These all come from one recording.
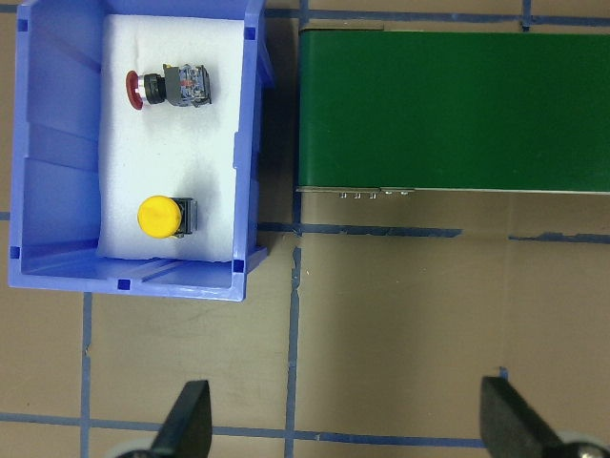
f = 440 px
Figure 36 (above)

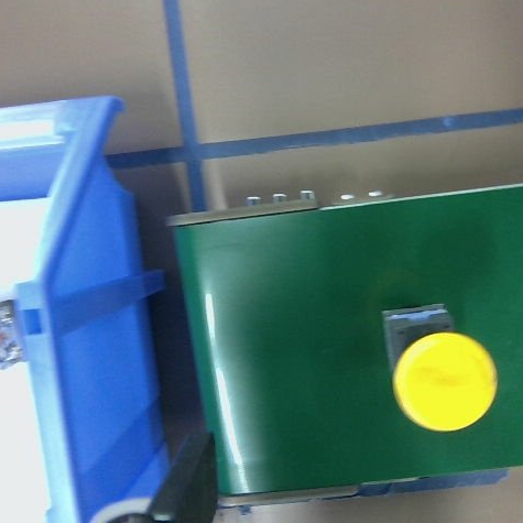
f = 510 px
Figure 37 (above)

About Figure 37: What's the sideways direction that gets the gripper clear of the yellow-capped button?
Left.
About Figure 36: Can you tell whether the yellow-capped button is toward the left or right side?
Left.
